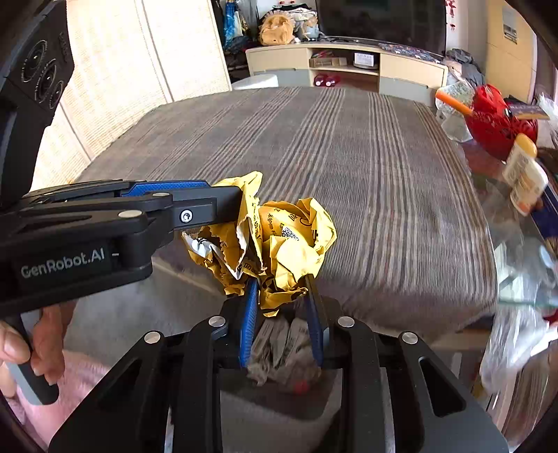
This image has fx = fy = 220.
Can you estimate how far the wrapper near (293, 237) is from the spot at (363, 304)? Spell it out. one hundred nine millimetres
